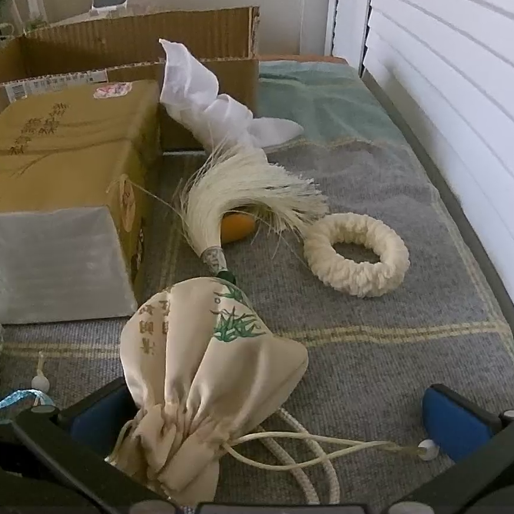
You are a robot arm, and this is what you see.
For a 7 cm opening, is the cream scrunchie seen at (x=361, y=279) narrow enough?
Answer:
Yes
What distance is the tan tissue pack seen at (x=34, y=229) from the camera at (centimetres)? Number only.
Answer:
13.8
